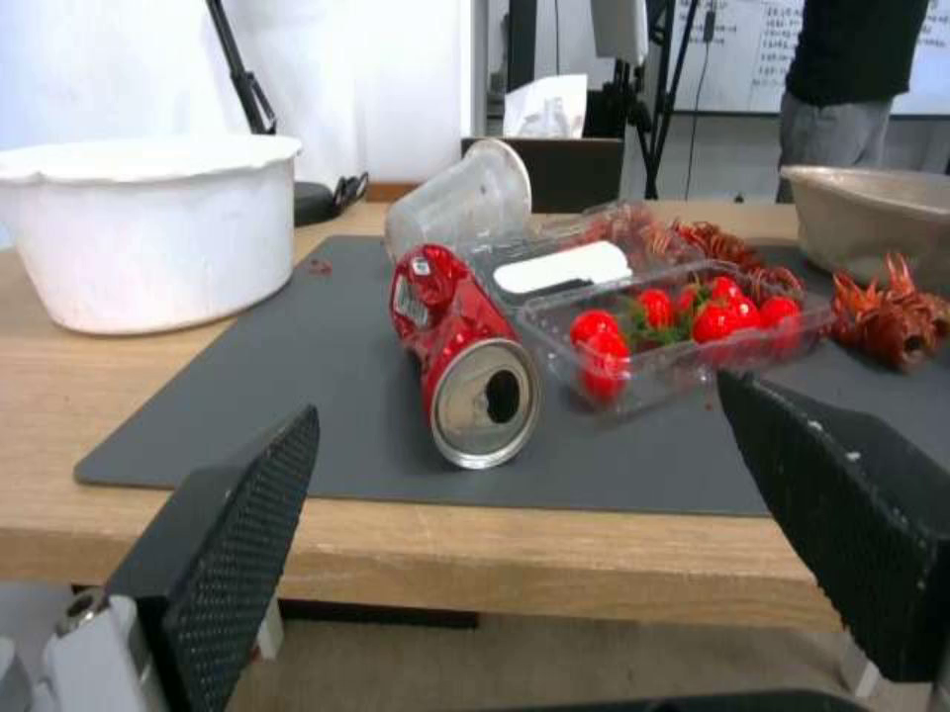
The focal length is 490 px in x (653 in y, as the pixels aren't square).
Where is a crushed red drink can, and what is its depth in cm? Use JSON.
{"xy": [480, 374], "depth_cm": 22.1}
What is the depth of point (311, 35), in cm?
74.7
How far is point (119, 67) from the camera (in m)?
0.77
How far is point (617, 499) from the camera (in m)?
0.22
